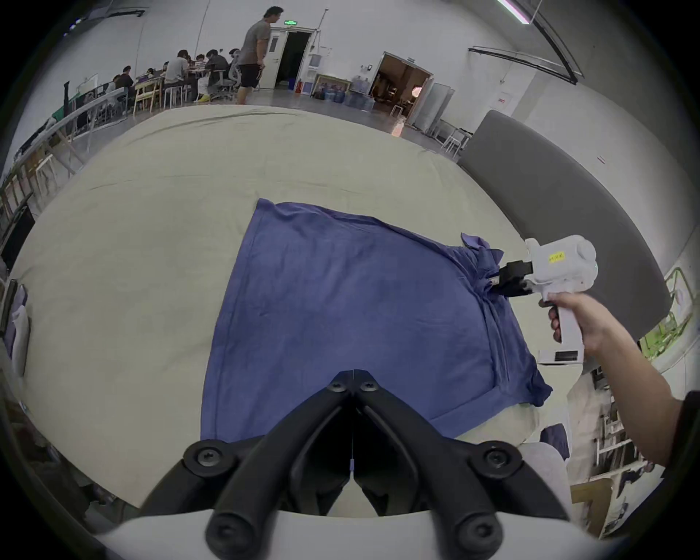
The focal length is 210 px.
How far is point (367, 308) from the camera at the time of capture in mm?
273

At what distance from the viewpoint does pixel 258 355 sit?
0.197 meters

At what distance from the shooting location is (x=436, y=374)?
0.805 feet

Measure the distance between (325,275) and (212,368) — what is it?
18.5 centimetres

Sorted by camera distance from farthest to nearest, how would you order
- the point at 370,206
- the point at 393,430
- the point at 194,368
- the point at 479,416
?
the point at 370,206
the point at 479,416
the point at 194,368
the point at 393,430

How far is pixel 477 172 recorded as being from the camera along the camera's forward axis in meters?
1.034

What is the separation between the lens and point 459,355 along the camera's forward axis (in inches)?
10.73

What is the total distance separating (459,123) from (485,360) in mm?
8597

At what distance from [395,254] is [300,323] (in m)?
0.203

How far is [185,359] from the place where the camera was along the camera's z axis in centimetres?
16.6

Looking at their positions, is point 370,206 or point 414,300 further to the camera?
point 370,206

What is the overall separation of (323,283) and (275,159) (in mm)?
377

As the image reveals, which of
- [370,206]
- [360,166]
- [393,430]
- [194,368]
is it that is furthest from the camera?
[360,166]

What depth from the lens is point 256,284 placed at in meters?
0.245

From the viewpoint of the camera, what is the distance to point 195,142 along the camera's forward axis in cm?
40.5

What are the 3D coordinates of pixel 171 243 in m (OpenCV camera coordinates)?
(-0.266, -0.055, 0.230)

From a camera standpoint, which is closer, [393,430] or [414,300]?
[393,430]

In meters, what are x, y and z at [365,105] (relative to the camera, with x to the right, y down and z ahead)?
(0.424, -4.813, 4.360)

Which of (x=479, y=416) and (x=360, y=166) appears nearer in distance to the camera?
(x=479, y=416)

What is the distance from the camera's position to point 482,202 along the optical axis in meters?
0.807

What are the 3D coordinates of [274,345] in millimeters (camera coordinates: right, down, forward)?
(-82, 70, 209)

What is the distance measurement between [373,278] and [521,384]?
1.167 feet

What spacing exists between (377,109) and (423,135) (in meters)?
2.116
